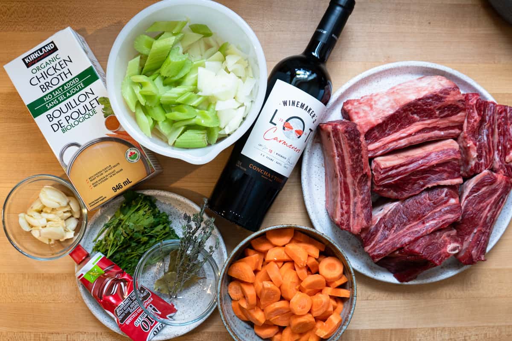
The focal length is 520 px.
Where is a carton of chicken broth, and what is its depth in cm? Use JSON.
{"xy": [79, 117], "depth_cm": 57.0}
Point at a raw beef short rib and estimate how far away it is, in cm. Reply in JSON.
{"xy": [408, 113], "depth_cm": 58.1}
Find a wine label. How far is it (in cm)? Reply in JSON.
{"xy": [283, 128], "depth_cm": 54.6}
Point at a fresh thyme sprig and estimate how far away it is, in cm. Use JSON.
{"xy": [192, 250], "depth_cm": 55.2}
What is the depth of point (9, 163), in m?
0.624
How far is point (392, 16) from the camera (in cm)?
62.6
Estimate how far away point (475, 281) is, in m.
0.642
